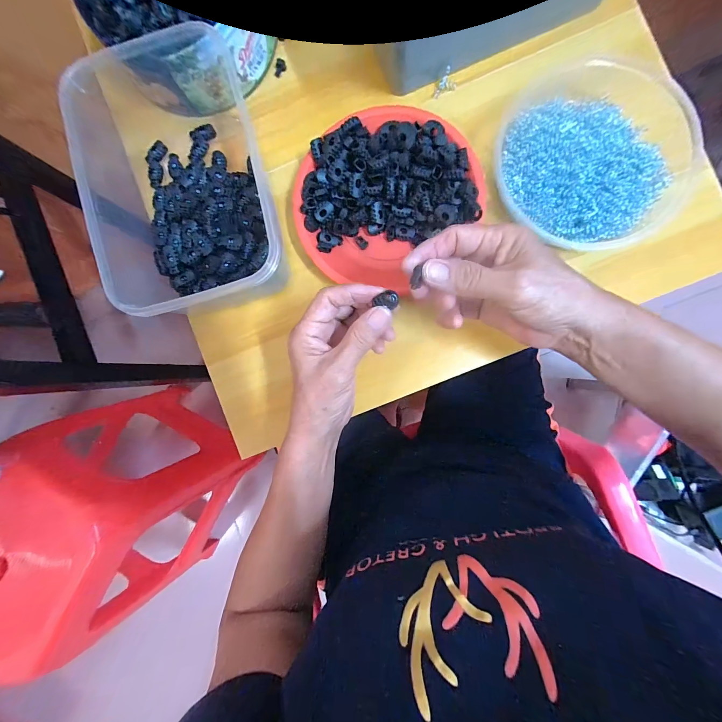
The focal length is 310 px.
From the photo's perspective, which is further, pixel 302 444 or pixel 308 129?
pixel 308 129

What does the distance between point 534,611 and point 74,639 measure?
0.695 metres

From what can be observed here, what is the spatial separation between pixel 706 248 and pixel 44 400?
5.668 ft

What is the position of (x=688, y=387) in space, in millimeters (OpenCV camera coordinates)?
(240, 19, 224)

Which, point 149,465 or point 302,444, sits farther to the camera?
point 149,465

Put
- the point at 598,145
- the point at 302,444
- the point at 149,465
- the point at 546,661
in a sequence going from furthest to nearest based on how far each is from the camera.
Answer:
the point at 149,465, the point at 598,145, the point at 302,444, the point at 546,661

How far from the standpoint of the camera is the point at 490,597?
0.186m

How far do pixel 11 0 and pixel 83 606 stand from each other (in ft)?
2.906

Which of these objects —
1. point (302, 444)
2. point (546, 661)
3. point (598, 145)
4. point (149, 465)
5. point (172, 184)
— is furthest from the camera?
point (149, 465)

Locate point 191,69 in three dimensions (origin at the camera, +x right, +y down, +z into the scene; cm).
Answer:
(-17.2, -29.5, 31.0)

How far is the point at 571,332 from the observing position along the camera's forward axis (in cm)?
21.6

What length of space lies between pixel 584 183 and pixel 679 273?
0.150 m

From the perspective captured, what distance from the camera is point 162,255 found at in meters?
0.332

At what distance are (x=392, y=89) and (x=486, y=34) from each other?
139 mm

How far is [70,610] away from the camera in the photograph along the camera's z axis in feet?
1.524

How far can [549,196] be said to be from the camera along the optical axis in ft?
1.040

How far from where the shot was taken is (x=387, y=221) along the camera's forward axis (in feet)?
1.082

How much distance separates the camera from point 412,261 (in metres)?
0.213

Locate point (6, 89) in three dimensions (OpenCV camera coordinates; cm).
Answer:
(-51.1, -39.2, 44.1)

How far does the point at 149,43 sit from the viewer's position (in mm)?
285

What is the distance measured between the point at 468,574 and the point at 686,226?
42.6 centimetres

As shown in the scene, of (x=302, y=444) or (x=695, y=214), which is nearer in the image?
(x=302, y=444)

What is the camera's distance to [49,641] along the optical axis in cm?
44.5
